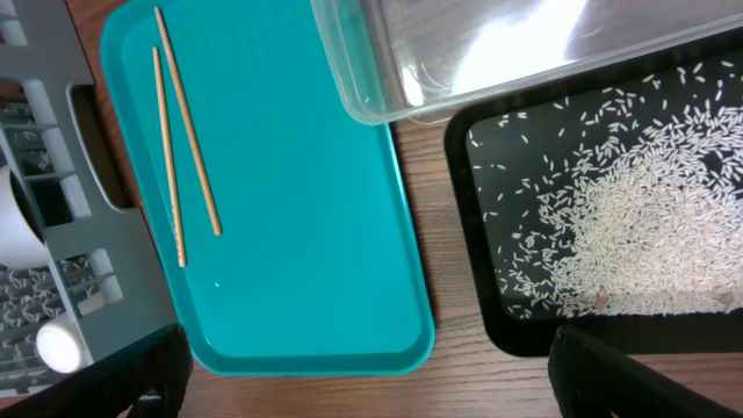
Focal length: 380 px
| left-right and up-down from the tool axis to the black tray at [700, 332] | 23 centimeters right; 11 centimeters down. |
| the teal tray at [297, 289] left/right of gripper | Left. |
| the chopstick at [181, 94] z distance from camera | 39 centimeters. |
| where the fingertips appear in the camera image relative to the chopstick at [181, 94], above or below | Below. |
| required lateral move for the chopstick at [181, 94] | Left. |
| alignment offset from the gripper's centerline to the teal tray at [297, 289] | 7 centimeters left; 16 centimeters down. |
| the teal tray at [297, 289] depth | 38 centimeters. |
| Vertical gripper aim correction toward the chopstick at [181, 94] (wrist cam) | Up. |
